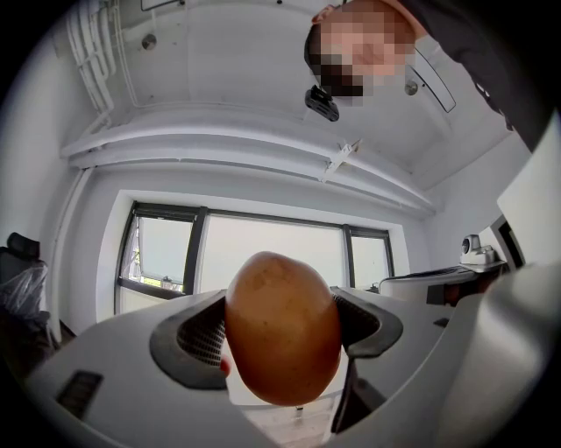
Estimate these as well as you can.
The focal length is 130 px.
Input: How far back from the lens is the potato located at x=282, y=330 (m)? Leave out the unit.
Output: 0.06
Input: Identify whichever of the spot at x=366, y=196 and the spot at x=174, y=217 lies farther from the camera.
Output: spot at x=366, y=196
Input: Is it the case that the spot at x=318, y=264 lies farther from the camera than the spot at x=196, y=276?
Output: yes
